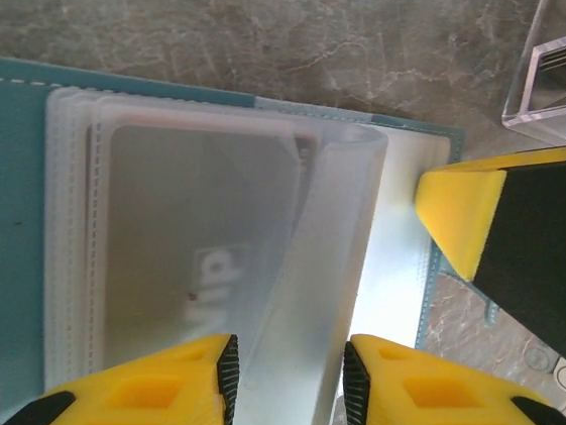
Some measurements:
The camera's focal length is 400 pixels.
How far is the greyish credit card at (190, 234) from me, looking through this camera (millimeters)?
Approximately 109 mm.
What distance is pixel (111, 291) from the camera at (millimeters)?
Approximately 96 mm.
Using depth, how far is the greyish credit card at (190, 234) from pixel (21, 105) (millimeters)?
Approximately 50 mm.
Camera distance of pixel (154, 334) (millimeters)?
Approximately 105 mm.
